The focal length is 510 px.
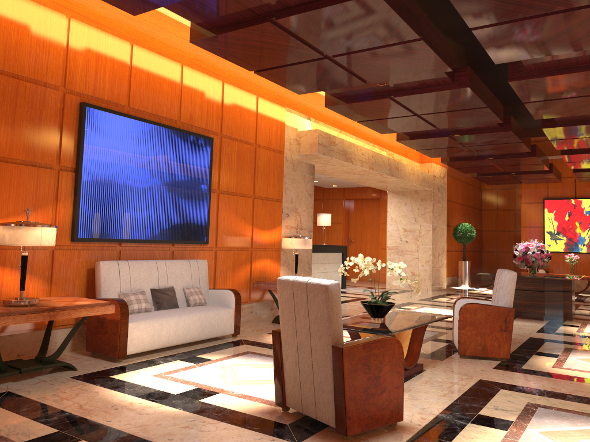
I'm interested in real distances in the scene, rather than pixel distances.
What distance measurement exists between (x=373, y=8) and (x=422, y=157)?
32.9ft

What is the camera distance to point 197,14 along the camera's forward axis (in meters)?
4.97

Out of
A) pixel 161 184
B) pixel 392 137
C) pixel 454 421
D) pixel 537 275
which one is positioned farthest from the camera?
pixel 392 137

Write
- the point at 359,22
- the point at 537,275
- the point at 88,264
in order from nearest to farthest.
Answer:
the point at 359,22
the point at 88,264
the point at 537,275

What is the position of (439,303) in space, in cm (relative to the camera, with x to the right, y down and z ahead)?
(306, 218, 1079)

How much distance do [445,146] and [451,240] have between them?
6559mm

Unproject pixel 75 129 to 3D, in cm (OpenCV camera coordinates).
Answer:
(-227, -74, 530)

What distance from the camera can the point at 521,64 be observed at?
6328 millimetres

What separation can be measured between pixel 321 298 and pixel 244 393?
1.33 m

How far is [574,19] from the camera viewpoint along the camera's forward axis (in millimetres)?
4601

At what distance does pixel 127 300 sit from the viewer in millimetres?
5297

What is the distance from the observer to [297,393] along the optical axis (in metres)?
3.44

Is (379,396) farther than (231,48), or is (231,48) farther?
(231,48)

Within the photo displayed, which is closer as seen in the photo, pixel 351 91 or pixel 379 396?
pixel 379 396

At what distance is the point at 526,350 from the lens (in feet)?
19.9

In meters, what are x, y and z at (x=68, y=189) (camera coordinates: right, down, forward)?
(-2.32, -0.12, 5.21)

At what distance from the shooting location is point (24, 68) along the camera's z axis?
4.86 metres

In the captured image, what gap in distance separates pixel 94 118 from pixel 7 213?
133cm

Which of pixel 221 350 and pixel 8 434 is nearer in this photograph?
pixel 8 434

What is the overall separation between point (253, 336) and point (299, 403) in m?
3.05

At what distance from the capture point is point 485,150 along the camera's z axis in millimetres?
10905

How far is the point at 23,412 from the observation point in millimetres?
3413

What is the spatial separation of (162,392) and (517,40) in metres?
4.64
